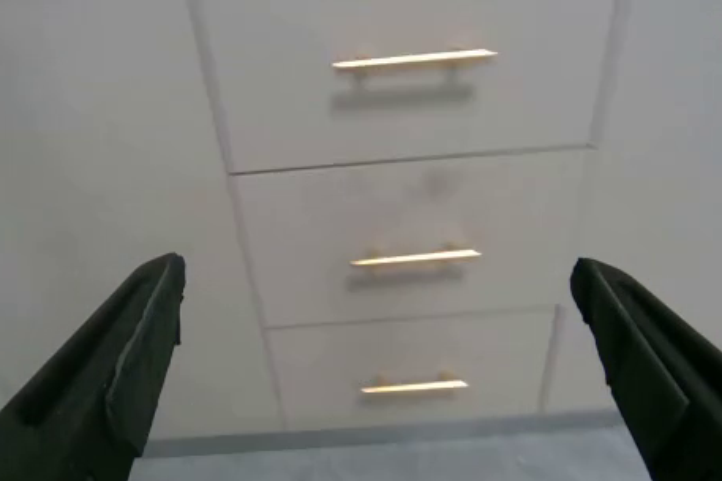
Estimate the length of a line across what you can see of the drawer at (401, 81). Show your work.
True size ≈ 41.7 cm
Edges: (216, 87), (600, 75)
Apparent size = √((600 − 216)² + (87 − 75)²) = 384 px
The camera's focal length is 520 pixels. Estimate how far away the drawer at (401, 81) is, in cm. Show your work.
Depth = focal length × true size ÷ apparent size = 520 × 41.7 ÷ 384 = 56.5 cm
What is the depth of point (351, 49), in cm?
52.8
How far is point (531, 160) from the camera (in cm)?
61.2
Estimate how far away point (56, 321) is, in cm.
71.6
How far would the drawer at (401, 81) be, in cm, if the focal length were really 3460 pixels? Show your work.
Depth = focal length × true size ÷ apparent size = 3460 × 41.7 ÷ 384 = 375.7 cm
